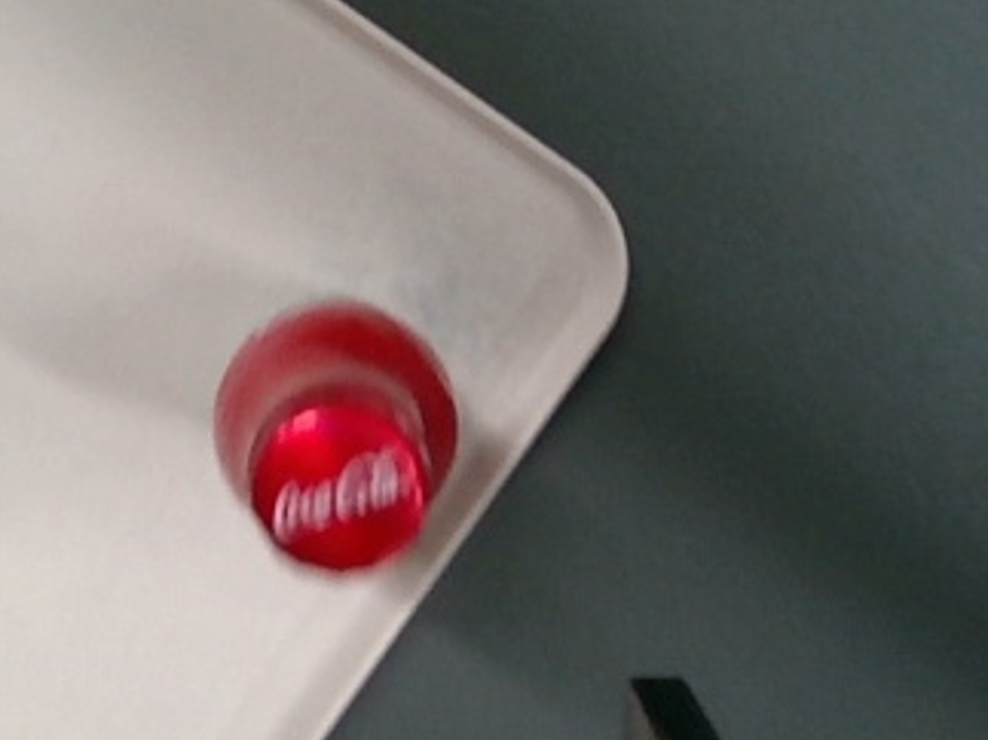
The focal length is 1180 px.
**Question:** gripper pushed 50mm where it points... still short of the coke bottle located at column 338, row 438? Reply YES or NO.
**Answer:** YES.

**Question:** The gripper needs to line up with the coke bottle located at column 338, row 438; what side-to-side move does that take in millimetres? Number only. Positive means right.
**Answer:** 9

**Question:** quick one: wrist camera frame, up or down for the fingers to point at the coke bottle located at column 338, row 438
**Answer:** up

